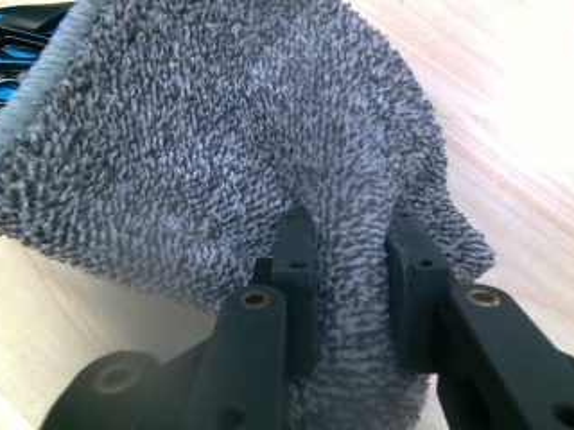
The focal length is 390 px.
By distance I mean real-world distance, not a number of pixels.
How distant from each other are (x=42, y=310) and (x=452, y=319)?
0.427ft

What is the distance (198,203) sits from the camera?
10.1cm

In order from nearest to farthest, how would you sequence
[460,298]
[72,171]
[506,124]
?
[460,298] → [72,171] → [506,124]

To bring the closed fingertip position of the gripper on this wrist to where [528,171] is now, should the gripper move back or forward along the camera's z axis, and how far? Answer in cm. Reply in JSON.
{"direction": "forward", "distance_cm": 4.8}

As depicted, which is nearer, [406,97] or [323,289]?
[323,289]

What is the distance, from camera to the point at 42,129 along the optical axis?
89 millimetres

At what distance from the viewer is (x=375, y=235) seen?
88 mm

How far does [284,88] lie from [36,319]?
111 mm

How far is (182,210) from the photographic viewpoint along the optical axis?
3.93 inches

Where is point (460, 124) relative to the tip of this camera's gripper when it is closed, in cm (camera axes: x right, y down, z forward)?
(5.9, -4.8, 5.2)

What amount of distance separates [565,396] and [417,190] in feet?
0.217

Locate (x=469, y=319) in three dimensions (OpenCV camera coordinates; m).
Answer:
(0.031, 0.018, 0.063)

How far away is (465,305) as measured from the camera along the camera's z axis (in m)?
0.067

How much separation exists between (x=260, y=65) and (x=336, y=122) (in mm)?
26

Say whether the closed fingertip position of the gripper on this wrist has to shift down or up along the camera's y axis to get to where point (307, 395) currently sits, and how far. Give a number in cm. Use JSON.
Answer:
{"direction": "down", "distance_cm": 2.8}

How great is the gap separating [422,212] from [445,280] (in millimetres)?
32

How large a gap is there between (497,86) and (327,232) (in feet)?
0.433

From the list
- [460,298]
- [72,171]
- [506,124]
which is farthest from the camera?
[506,124]

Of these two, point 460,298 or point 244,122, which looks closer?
point 460,298

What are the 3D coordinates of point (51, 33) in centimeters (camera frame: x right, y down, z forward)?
(-7.8, -6.1, 13.3)

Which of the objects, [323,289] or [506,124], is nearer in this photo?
[323,289]

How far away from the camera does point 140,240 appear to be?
96mm

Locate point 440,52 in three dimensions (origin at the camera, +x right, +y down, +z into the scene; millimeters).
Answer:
(70, -74, 173)

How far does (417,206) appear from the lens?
0.339ft

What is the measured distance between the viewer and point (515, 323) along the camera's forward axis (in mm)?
62

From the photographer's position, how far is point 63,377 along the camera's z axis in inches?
5.06

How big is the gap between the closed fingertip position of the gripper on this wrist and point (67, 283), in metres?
0.095
